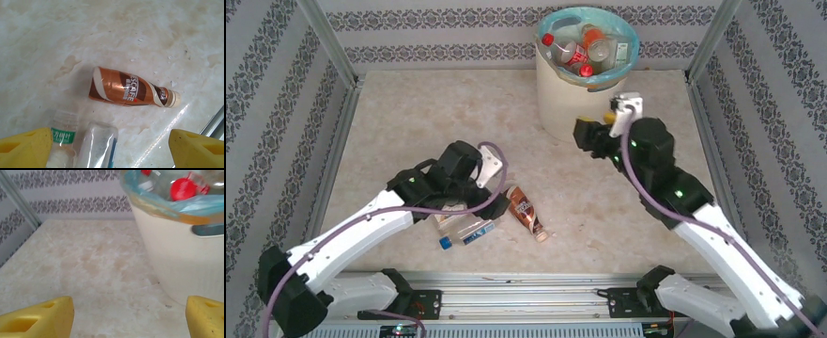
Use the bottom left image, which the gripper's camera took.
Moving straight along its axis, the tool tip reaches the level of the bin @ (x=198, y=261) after 16.1 centimetres.
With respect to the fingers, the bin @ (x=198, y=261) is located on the right.
